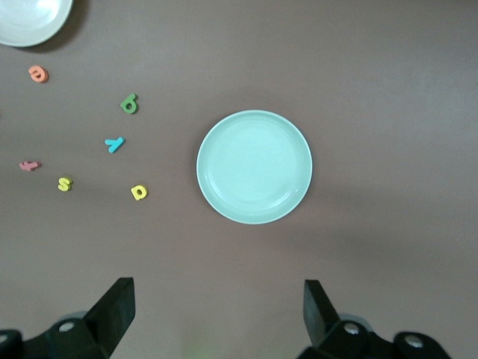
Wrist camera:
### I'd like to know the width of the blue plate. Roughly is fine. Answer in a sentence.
It measures about 20 centimetres.

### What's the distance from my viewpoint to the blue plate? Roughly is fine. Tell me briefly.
Around 51 centimetres.

